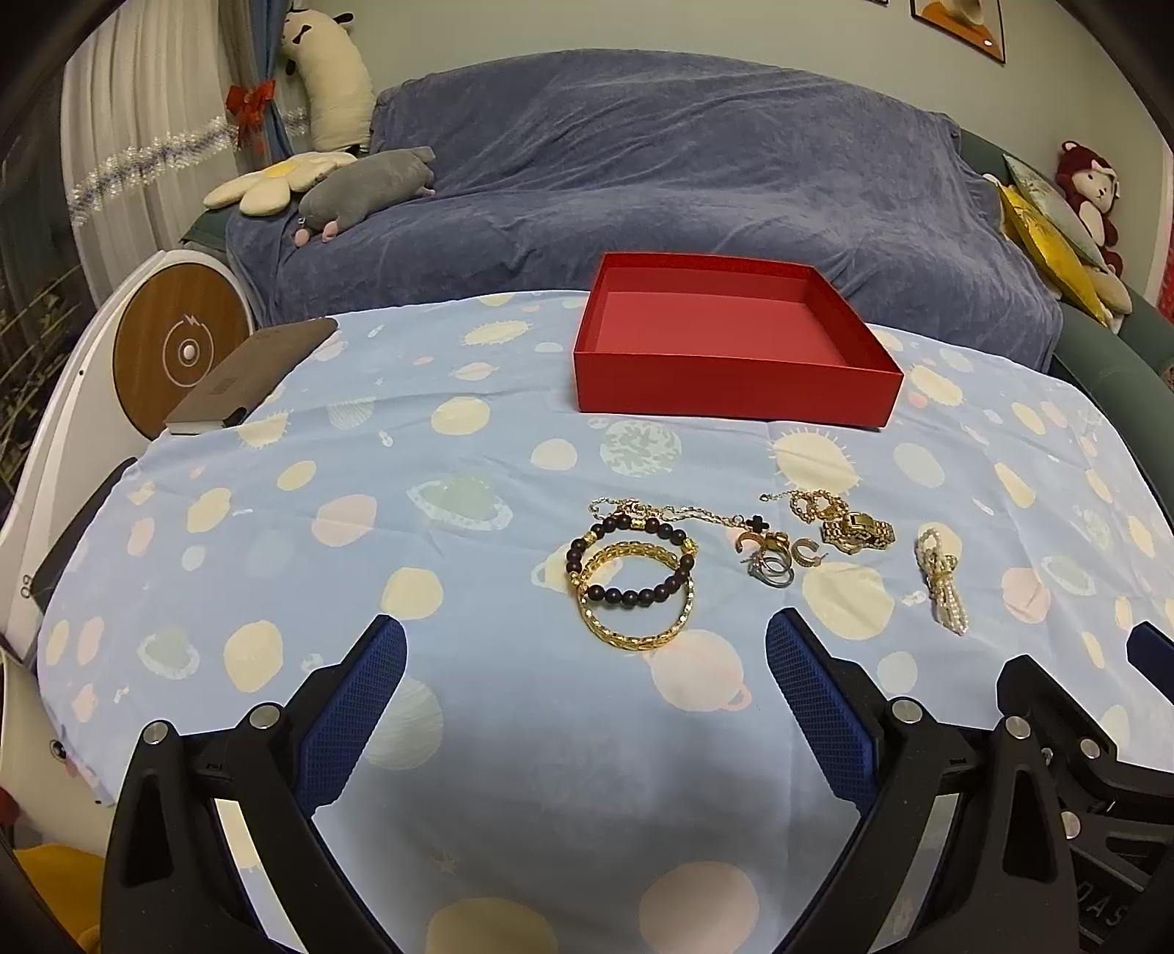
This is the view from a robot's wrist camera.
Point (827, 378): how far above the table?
Roughly 4.0 cm
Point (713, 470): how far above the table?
Roughly 0.0 cm
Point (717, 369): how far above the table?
Roughly 3.9 cm
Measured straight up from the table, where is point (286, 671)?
Roughly 0.0 cm
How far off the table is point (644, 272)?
Roughly 2.2 cm
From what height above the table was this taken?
Roughly 19.5 cm
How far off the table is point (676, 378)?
Roughly 3.0 cm
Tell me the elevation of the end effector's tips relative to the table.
Roughly 7.6 cm
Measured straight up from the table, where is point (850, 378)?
Roughly 4.3 cm
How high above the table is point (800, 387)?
Roughly 3.0 cm
